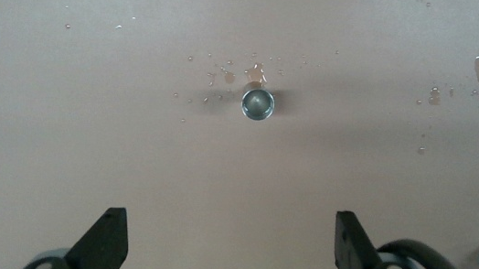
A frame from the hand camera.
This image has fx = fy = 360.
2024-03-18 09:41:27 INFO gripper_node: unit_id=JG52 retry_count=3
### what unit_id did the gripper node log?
JG52

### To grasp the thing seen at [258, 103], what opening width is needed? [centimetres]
About 4.8 centimeters, judging by the image.

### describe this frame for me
A wrist-camera view of a pale, plain surface with scattered liquid droplets and a small round greenish-grey object near the top centre, with dark gripper parts at the bottom corners.

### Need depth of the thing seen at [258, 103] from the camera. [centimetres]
That's 52.4 centimeters.

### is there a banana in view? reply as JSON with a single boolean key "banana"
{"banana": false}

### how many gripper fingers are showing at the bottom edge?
Two

